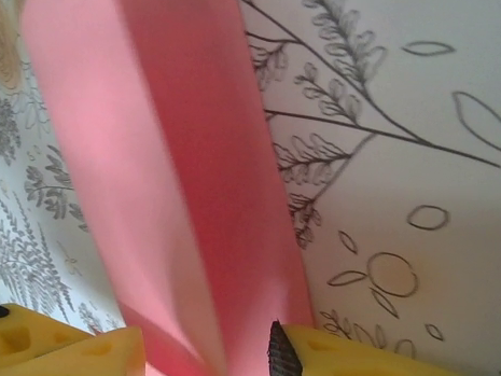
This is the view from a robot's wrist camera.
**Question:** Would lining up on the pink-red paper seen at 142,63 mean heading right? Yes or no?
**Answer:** No.

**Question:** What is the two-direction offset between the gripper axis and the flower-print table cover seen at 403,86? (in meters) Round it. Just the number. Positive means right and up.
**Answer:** 0.03, 0.06

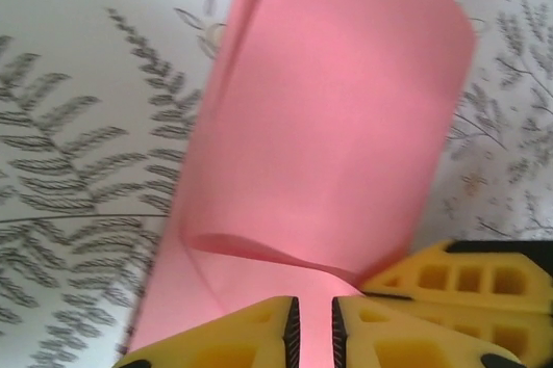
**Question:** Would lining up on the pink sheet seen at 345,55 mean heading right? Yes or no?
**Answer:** Yes.

